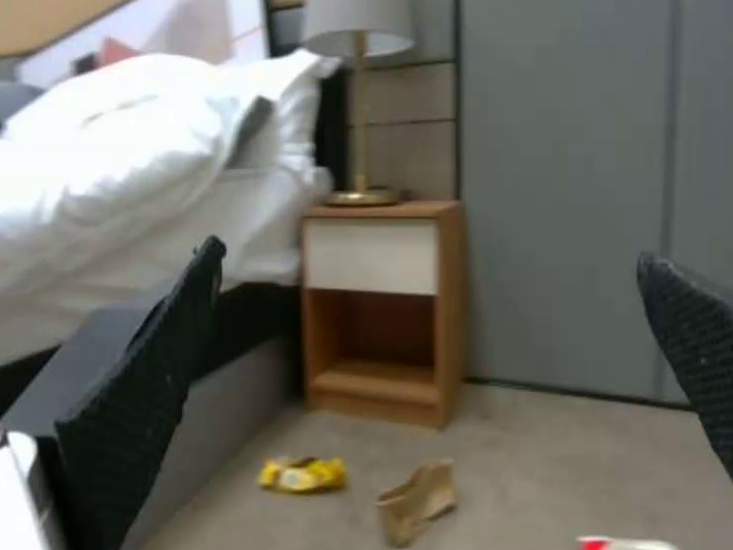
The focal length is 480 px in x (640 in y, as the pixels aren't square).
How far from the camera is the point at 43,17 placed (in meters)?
1.882

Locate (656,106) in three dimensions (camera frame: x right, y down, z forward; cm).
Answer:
(72.5, -31.6, 115.4)

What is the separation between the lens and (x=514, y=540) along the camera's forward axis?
32.41 inches

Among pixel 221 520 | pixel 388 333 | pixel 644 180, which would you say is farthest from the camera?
pixel 388 333

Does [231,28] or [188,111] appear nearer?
[188,111]

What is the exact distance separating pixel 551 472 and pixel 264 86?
1.070 m

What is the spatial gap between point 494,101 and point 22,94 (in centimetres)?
142.9

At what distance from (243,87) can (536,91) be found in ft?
2.494

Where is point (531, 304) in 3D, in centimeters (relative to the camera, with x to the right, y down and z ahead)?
(47.3, 6.4, 135.4)

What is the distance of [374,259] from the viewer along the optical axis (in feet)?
3.916

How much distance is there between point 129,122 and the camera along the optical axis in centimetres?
93.8

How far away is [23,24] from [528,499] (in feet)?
7.230

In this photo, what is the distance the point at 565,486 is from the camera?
956 mm

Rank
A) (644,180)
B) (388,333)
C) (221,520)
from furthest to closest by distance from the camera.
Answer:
(388,333) > (644,180) > (221,520)

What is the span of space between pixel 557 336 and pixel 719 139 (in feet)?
1.778

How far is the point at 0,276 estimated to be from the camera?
0.619 m

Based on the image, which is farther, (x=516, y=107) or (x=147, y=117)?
(x=516, y=107)

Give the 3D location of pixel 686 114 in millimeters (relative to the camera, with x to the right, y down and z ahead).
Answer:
(786, -296, 1129)

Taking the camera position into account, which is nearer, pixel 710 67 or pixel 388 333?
pixel 710 67

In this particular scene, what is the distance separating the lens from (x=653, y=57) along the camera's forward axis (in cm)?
114.2

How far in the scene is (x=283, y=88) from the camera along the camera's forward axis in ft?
4.499

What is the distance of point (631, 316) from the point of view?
49.09 inches

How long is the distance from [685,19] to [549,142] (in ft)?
1.227
